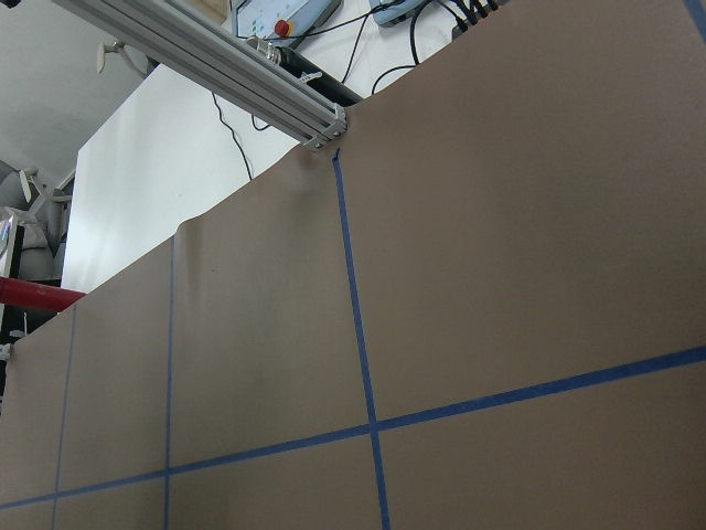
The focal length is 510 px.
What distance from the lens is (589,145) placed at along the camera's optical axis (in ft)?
1.486

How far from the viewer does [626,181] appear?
0.425m

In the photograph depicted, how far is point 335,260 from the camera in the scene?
62.9 centimetres

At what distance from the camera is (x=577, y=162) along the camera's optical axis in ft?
1.499

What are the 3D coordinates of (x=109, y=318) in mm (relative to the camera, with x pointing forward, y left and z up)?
(1008, 483, -109)

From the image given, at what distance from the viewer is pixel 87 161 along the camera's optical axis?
1620mm

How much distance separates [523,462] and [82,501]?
0.838 m

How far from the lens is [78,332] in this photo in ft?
3.587

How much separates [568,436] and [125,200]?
1.260 metres

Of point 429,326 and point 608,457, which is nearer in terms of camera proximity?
point 608,457

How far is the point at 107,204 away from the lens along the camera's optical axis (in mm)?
1425

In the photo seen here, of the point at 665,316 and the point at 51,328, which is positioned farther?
the point at 51,328

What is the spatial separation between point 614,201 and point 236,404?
20.46 inches

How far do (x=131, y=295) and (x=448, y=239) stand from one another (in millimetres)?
687

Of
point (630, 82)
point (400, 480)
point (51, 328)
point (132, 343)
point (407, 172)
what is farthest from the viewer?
point (51, 328)

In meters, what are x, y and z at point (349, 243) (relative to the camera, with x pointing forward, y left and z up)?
(0.621, 0.006, 0.024)

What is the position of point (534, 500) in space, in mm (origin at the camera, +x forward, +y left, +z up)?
(413, -146, -192)

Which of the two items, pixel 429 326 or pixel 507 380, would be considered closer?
pixel 507 380

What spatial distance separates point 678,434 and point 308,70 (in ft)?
1.872

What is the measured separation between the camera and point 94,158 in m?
1.587

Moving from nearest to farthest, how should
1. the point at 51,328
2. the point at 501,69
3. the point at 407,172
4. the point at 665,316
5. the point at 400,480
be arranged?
the point at 665,316 < the point at 400,480 < the point at 501,69 < the point at 407,172 < the point at 51,328

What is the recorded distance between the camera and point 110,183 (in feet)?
4.750

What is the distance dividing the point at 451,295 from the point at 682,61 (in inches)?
10.97
